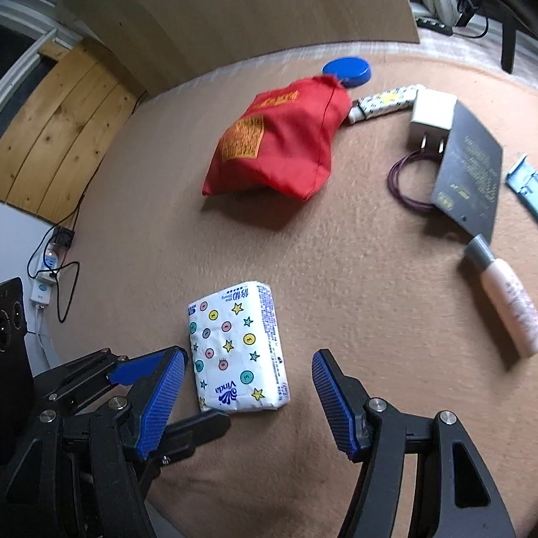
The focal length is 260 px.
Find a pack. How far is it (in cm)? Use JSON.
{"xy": [237, 352], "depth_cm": 13.7}
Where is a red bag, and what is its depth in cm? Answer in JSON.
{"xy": [279, 141], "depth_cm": 14.6}
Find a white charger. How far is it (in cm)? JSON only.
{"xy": [432, 116], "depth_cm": 10.6}
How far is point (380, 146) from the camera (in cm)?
14.6
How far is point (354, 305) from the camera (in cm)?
13.7
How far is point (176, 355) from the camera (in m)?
0.109
